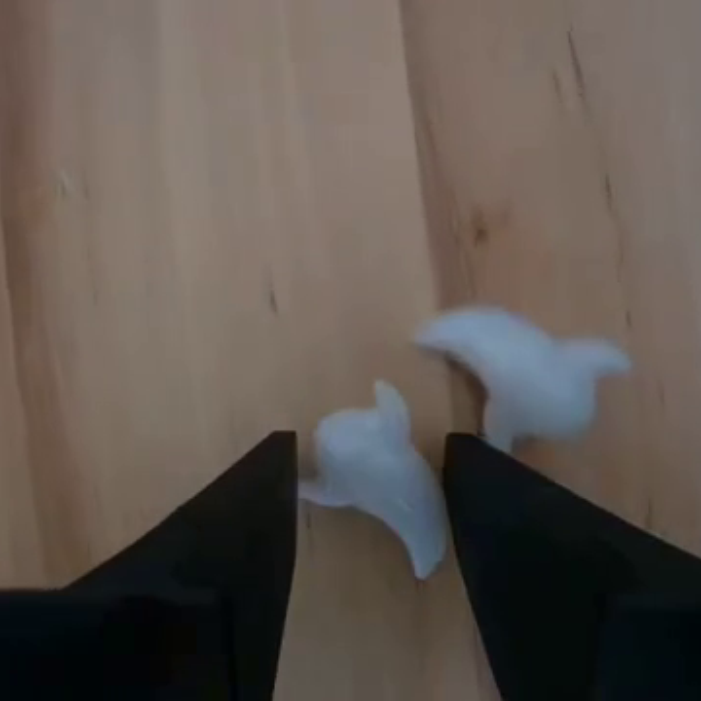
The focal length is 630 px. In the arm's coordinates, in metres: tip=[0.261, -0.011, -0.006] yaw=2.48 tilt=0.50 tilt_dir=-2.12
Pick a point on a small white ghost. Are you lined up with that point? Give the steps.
Small white ghost: at (374, 476)
Spot straight below the gripper: (384, 466)
Gap right in the image ≈ -0.001 m
Gap up in the image ≈ -0.002 m
Image right, in the arm's axes = (cos(yaw), sin(yaw)) = (cos(2.48), sin(2.48)) = (-0.789, 0.614)
Image up, in the arm's axes = (-sin(yaw), cos(yaw)) = (-0.614, -0.789)
Move = gap right × image right + gap up × image up = -0.001 × (-0.789, 0.614) + (-0.002) × (-0.614, -0.789) = (0.002, 0.001) m
Goal = tip + move = (0.261, -0.011) + (0.002, 0.001) = (0.263, -0.010) m
Length of the move = √(0.002² + 0.001²) = 0.002 m
Lined up (within 0.02 m)? 0.002 < 0.02, so yes
